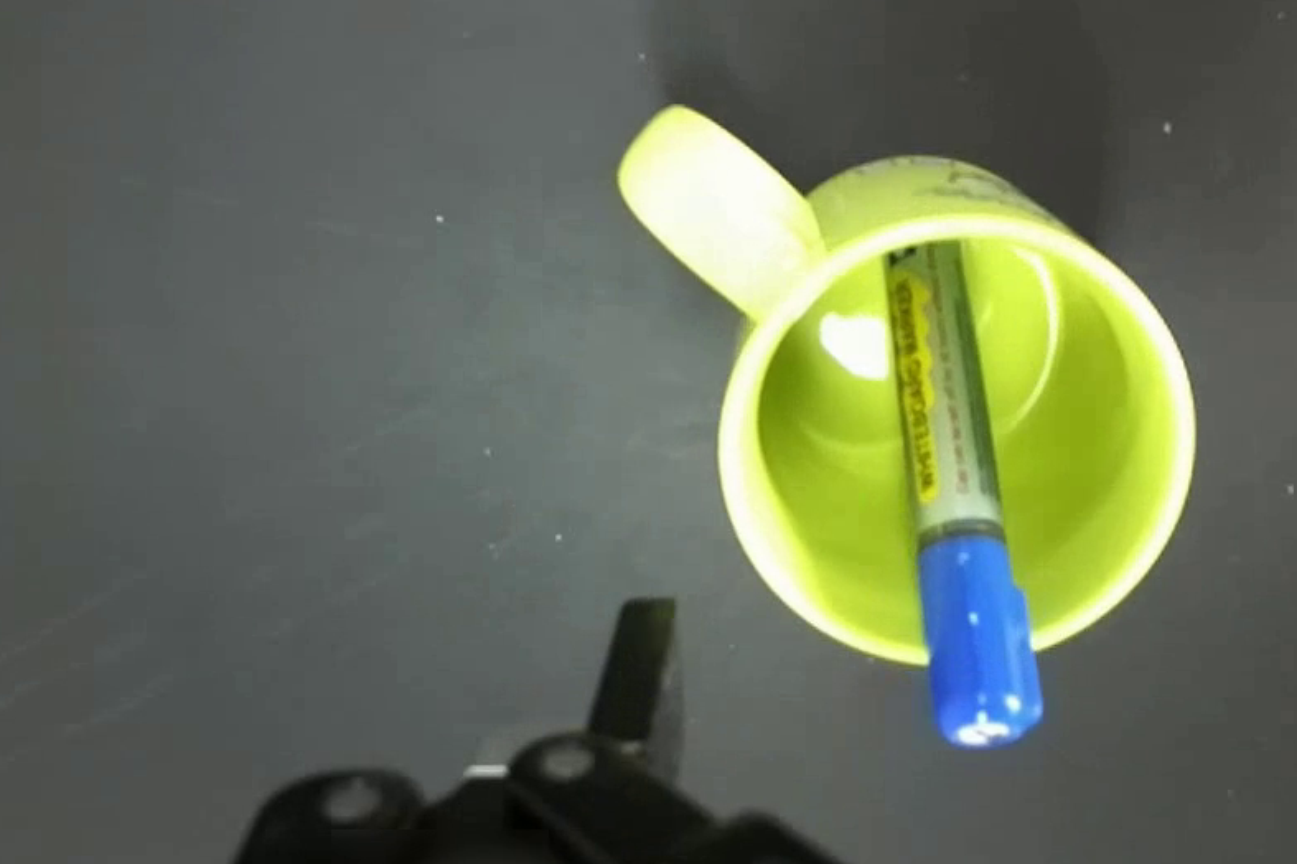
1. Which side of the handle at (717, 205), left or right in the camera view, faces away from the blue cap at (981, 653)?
Left
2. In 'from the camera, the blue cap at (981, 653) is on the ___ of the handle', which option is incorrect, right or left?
Left
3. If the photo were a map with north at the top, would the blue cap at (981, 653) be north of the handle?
No
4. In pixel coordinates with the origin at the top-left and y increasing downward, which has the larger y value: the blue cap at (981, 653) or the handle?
The blue cap
